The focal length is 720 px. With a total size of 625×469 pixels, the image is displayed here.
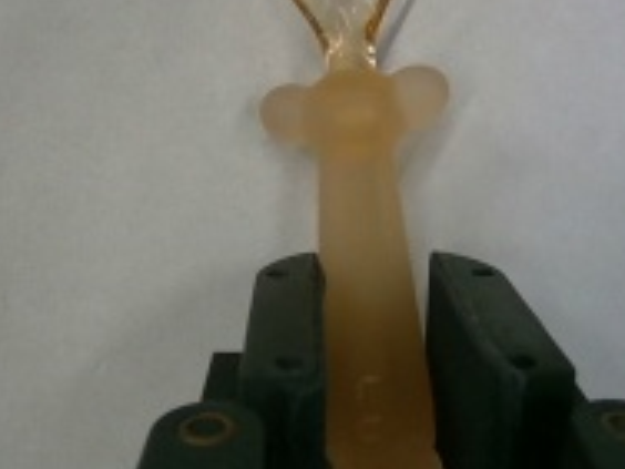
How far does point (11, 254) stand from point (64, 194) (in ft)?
0.04

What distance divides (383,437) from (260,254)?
38 mm

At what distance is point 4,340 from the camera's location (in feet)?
0.37

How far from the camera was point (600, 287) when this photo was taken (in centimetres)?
11.3

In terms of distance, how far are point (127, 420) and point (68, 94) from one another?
0.171 ft

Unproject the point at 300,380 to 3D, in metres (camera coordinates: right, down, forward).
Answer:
(-0.001, 0.015, 0.071)

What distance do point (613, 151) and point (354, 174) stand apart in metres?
0.05

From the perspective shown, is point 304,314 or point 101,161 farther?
point 101,161

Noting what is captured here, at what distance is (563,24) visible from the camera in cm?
11.7

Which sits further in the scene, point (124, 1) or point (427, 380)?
point (124, 1)

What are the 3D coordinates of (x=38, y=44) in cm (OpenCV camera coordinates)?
(-4.4, -3.0, 11.6)

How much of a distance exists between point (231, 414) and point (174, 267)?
0.05 meters

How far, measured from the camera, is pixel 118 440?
110 mm

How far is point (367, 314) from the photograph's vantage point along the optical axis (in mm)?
89

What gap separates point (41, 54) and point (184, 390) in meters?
0.06

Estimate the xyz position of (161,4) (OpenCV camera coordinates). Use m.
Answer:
(-0.024, -0.036, 0.116)

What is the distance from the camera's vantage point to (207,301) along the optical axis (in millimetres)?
112

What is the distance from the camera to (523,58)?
0.381ft

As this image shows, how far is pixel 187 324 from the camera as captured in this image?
0.11 metres

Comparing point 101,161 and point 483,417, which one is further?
point 101,161

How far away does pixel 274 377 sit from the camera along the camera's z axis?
72 millimetres
